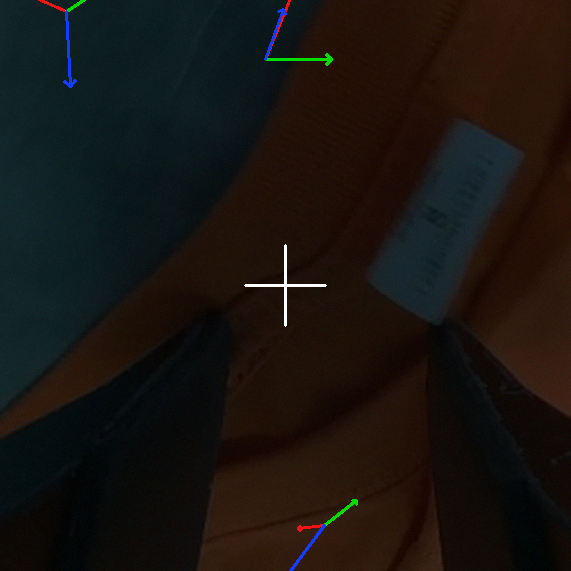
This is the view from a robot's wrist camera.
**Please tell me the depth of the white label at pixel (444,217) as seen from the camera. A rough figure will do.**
About 14 centimetres

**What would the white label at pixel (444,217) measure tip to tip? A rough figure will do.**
About 3 centimetres

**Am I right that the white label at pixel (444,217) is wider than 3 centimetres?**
No

